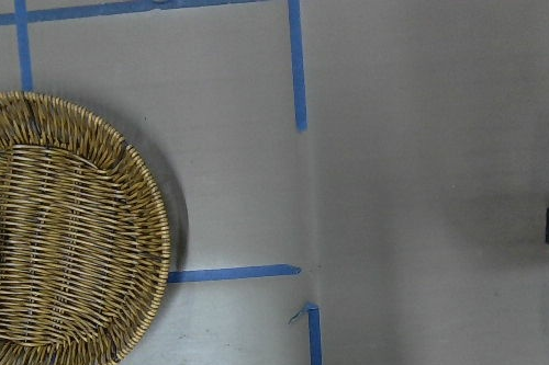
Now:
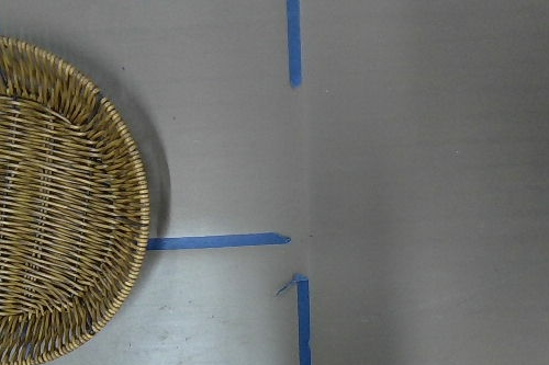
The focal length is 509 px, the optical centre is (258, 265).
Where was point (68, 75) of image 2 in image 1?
[97, 125]
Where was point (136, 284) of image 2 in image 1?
[157, 314]
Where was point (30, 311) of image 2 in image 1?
[57, 342]
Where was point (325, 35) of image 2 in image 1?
[327, 84]
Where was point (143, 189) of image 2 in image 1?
[164, 225]
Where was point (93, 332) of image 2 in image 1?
[118, 359]
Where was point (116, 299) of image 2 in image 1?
[139, 328]
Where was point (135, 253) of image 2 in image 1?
[157, 285]
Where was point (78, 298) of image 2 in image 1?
[103, 329]
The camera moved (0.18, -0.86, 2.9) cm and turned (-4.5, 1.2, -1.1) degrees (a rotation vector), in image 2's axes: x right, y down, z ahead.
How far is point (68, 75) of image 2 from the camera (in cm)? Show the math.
In image 1: (97, 125)
Lens distortion: small
With the camera's turn undone = (97, 125) rotated by (4.5, -1.2, 1.1) degrees = (84, 76)
Parallax in x = 84 - 68 = 16 px
Pixels from centre = 84 - 258 = -174 px
Depth = (focal length * move right - pixels from centre * move ahead) / parallax = (509 * 0.18 - (-174) * 2.9) / 16 = (91.62 - (-504.6)) / 16 = 596.22 / 16 = 37.3 cm
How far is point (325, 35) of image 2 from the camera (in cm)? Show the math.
In image 1: (327, 84)
Lens distortion: small
With the camera's turn undone = (327, 84) rotated by (4.5, -1.2, 1.1) degrees = (322, 39)
Parallax in y = 39 - 35 = 4 px, too small to triangulate
Depth by eye ~ 39.9 cm
